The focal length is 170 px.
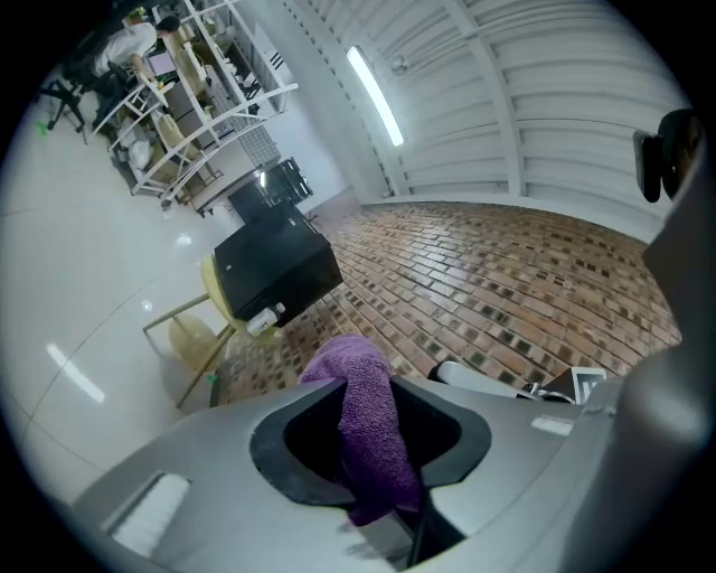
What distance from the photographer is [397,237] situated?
1278 millimetres

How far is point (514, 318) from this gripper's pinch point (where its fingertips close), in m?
0.634

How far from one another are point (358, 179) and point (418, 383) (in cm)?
297.6

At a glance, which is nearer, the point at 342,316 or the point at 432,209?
the point at 342,316

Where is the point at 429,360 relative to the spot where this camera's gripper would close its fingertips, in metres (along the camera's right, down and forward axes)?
(0.214, 0.194, 0.409)

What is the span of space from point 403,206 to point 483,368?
72.80 inches

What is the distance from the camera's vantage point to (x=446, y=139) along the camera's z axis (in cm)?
132.5

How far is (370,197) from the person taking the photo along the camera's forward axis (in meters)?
2.590

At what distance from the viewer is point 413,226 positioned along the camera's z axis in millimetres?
1311

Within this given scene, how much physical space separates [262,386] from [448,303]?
0.978 metres

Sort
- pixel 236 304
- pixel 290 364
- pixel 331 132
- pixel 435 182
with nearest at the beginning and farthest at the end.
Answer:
pixel 236 304
pixel 290 364
pixel 435 182
pixel 331 132

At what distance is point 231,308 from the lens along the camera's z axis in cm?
57.8

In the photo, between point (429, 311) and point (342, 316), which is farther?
point (342, 316)

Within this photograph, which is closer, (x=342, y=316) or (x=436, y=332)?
(x=436, y=332)

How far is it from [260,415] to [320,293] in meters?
0.886

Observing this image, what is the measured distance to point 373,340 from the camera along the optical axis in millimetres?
684

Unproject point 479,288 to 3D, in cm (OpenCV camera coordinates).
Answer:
(49.0, 0.4, 62.8)

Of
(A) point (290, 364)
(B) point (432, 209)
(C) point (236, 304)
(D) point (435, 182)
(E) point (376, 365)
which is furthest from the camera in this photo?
(D) point (435, 182)

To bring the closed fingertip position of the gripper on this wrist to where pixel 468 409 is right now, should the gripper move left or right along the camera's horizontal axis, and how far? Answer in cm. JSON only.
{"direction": "right", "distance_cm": 3.6}

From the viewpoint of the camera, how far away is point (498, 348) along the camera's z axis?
0.433m

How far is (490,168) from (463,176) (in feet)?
1.088

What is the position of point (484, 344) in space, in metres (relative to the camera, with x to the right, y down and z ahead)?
(0.399, 0.186, 0.466)

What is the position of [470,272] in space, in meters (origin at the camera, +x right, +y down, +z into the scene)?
(0.502, -0.069, 0.709)

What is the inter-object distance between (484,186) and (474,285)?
4.843 ft

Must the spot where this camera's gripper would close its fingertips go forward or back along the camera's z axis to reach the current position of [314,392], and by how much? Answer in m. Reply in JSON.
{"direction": "back", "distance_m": 0.030}

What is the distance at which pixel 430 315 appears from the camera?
65.2 cm

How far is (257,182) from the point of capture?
2923 millimetres
